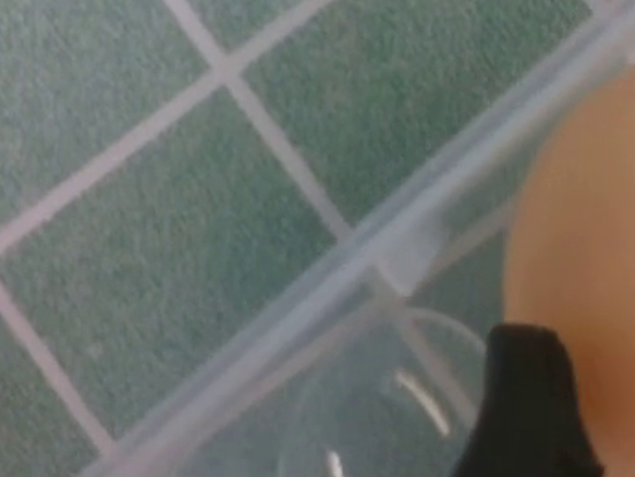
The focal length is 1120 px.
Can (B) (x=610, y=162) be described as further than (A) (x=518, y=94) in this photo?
No

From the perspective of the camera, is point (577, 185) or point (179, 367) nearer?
point (577, 185)

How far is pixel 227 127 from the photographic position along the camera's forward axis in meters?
0.162

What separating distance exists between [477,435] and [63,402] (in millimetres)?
97

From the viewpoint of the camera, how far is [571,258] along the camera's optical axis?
0.119m

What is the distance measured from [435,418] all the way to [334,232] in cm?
3.0

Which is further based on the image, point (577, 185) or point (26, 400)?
point (26, 400)

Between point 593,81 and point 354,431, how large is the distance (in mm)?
60

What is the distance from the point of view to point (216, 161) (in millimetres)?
163

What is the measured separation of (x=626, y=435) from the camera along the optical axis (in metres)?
0.117

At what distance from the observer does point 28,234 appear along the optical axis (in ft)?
0.559

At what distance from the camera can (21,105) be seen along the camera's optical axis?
168 mm

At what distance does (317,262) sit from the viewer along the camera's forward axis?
16.1cm

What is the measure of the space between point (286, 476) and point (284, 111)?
2.09 inches

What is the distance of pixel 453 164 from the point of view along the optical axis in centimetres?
15.5

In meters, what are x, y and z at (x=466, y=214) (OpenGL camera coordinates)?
(0.021, 0.003, -0.156)

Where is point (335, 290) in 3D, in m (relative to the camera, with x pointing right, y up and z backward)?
(0.003, -0.007, -0.161)

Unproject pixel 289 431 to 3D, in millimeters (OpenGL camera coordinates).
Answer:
(-4, -28, -165)

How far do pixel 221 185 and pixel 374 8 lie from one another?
3.4 centimetres

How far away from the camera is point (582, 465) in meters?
0.084
